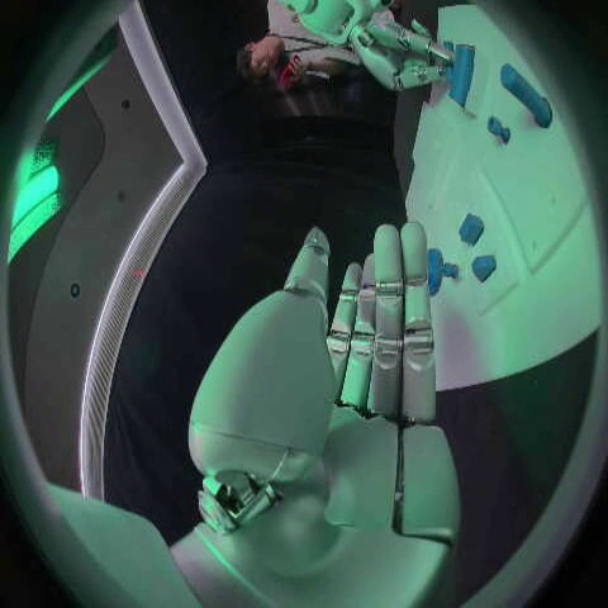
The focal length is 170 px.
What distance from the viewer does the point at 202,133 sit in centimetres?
122.3

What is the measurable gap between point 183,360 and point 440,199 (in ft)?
3.486

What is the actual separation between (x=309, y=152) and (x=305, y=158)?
0.246ft

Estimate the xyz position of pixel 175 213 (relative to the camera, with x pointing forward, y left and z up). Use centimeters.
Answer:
(116.9, 113.2, 63.3)

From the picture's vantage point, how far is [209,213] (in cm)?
112.1

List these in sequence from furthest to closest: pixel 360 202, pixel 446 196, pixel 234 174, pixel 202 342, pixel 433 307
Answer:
1. pixel 234 174
2. pixel 360 202
3. pixel 202 342
4. pixel 433 307
5. pixel 446 196

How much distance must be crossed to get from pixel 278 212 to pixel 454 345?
105.9 cm

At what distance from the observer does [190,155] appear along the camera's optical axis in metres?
1.237

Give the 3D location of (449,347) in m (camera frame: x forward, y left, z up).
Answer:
(0.166, -0.180, -0.044)

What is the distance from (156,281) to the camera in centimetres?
95.3

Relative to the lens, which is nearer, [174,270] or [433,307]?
[433,307]

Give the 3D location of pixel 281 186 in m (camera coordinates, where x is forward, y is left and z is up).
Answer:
(1.116, 0.165, 0.672)

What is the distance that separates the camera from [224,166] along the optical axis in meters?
1.384

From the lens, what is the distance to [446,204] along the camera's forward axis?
166 millimetres

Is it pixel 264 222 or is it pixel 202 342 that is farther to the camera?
pixel 264 222

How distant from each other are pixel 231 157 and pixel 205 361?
5.365 feet

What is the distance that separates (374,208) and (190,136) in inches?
72.29

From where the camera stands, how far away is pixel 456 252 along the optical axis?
0.492ft

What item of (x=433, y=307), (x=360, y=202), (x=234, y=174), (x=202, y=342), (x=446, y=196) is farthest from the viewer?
(x=234, y=174)

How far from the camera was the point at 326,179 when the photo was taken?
1098mm

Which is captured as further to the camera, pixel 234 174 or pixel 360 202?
pixel 234 174

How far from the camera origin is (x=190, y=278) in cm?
91.7

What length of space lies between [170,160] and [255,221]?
3.654ft
